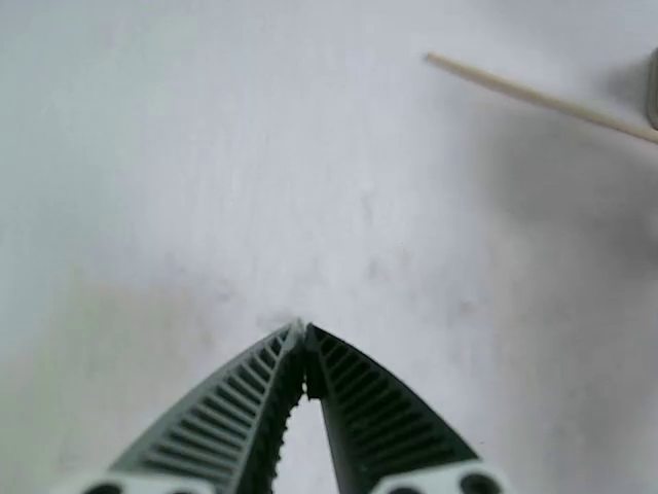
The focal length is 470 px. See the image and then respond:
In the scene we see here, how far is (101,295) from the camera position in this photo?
0.692 feet

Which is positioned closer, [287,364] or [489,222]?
[287,364]

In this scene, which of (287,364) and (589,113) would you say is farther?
(589,113)

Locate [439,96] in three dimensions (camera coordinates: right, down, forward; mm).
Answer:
(61, -73, 236)

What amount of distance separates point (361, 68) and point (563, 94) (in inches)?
3.99

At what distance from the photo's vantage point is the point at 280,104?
0.775 ft

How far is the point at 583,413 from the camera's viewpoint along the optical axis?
7.64 inches

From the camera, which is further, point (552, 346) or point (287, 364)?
point (552, 346)

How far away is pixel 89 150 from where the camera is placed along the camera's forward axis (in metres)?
0.231

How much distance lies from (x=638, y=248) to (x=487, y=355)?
0.282 ft

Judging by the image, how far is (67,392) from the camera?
0.200 meters

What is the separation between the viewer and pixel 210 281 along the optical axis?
0.212 meters

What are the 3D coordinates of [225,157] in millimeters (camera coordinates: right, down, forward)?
(-45, -41, 228)

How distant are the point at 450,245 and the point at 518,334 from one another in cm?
4.8

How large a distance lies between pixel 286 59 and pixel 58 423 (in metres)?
0.200

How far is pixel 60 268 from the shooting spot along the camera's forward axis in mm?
215

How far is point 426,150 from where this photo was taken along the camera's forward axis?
22.7 cm

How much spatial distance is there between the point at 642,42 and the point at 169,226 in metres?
0.256

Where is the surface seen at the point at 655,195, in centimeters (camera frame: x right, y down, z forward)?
(15.7, -2.1, 21.8)

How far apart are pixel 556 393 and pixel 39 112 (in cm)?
27.6

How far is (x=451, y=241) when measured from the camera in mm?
215
